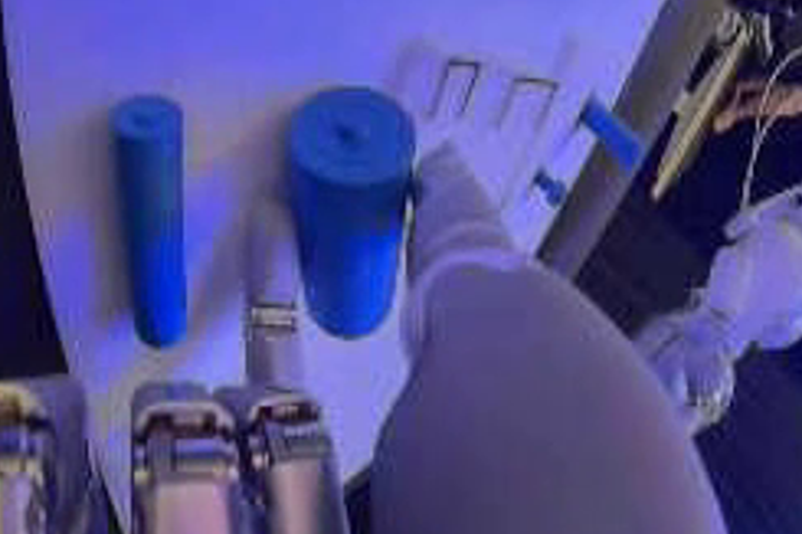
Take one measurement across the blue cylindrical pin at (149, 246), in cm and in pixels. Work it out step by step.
Actual span ≈ 4.7 cm
Opposite edges: (146, 96), (151, 342)
Span in the image = sqrt((151 - 146)^2 + (342 - 96)^2) = 246 px
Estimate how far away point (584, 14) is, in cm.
18.4
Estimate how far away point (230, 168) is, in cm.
10.9
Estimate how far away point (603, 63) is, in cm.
23.7
